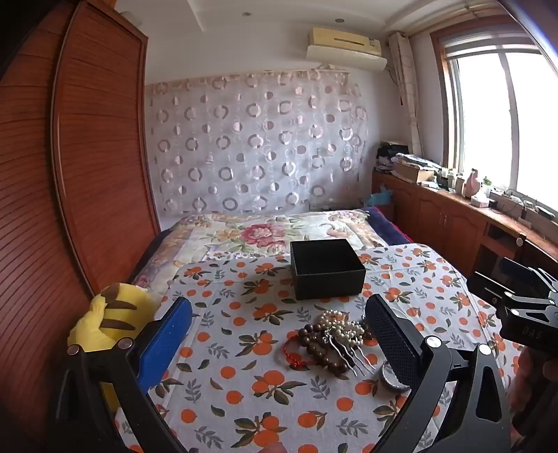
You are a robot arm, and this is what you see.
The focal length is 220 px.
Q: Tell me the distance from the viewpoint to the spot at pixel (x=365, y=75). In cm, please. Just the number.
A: 174.1
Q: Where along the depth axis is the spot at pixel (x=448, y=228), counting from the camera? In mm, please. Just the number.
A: 1223
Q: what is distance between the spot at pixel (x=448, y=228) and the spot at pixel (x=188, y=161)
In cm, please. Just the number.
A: 239.9
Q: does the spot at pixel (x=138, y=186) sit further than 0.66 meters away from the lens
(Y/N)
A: Y.
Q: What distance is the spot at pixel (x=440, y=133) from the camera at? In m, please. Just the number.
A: 1.445
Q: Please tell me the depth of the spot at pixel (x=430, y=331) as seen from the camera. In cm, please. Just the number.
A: 27.0
